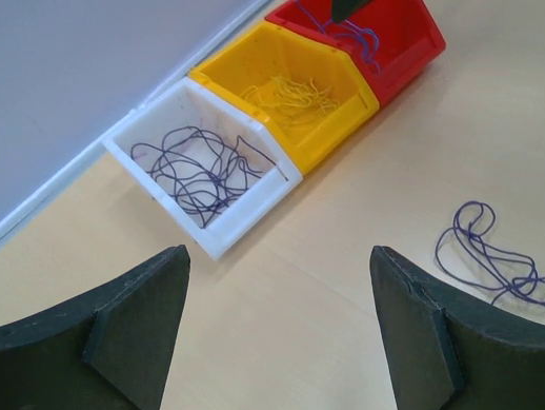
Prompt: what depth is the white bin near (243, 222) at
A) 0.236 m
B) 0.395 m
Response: B) 0.395 m

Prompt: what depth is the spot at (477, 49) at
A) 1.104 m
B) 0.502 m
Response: B) 0.502 m

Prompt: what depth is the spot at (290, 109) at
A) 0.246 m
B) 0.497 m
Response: B) 0.497 m

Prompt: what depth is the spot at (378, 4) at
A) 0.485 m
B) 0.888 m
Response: A) 0.485 m

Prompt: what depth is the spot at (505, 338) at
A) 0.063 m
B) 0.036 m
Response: A) 0.063 m

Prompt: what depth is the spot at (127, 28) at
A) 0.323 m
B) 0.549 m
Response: B) 0.549 m

